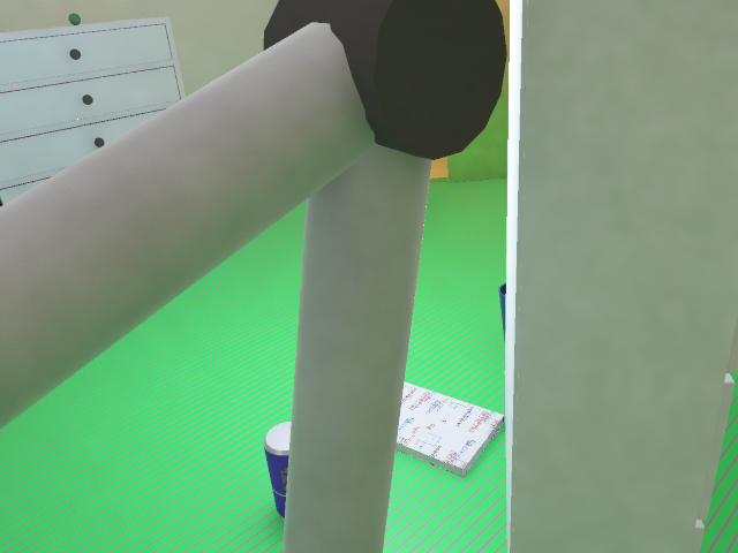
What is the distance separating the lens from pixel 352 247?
35.1 centimetres

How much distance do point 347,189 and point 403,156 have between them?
36 millimetres

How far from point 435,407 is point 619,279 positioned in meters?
0.577

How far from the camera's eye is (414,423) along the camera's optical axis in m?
0.972

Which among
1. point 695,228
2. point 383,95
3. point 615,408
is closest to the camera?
point 383,95

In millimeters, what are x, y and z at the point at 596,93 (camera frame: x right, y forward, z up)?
(157, 420, 126)

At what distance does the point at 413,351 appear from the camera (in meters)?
1.189

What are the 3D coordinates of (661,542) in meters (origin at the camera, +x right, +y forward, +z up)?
(0.278, 0.581, -0.253)

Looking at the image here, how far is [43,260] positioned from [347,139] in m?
0.151

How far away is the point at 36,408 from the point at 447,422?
0.753m

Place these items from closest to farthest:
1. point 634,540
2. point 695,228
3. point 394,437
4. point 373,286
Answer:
point 373,286
point 394,437
point 695,228
point 634,540

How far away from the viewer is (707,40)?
0.394m

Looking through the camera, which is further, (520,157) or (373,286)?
(520,157)

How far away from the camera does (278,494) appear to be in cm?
81.7

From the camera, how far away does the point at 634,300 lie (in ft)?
1.576

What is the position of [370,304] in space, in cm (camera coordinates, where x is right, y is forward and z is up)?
(0.1, 36.1, -1.7)

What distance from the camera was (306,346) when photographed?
15.13 inches

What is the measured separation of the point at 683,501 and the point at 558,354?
0.633 feet

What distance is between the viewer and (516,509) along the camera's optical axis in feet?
1.961

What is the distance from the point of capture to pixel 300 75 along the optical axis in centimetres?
29.4

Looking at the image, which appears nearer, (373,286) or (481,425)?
(373,286)

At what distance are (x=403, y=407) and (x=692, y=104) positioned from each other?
0.705m
